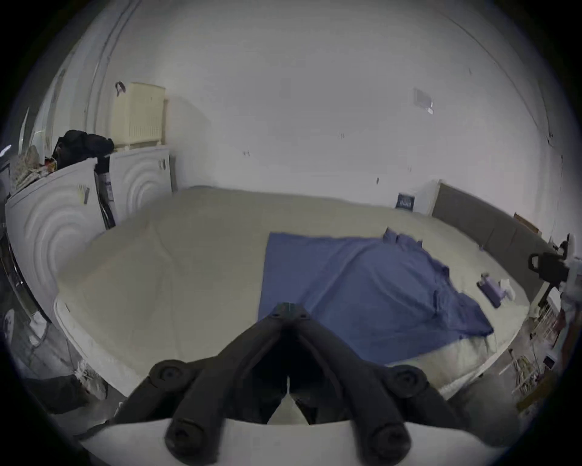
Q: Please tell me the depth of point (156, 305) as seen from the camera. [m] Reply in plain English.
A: 0.266 m, roughly.
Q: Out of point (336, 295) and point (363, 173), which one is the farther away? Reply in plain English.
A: Point (363, 173).
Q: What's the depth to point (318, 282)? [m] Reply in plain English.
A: 0.396 m, roughly.
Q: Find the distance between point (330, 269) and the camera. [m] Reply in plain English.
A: I'd say 0.445 m.
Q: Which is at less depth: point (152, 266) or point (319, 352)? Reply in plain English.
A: Point (319, 352) is closer to the camera.
